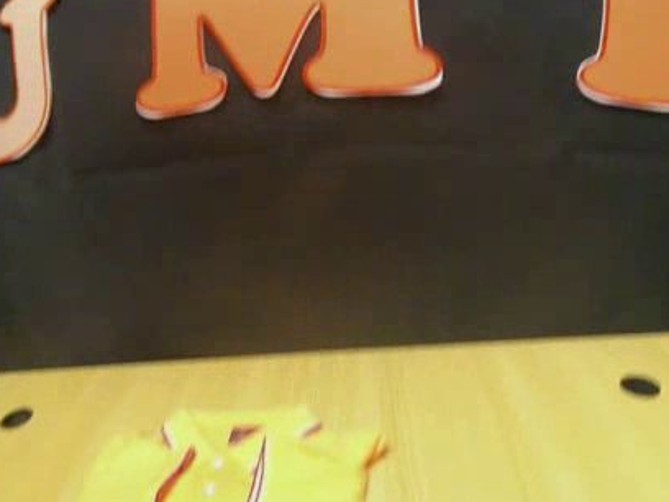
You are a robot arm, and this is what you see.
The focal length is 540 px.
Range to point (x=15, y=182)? Depth: 67.3 cm.
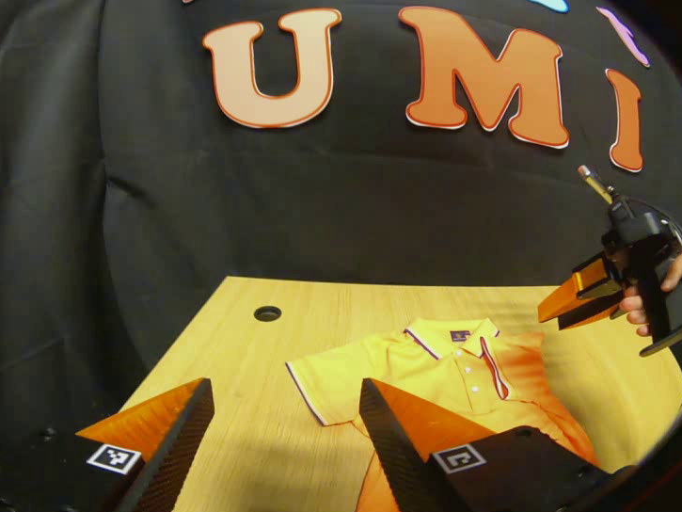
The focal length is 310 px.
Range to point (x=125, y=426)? Depth: 7.6 cm.
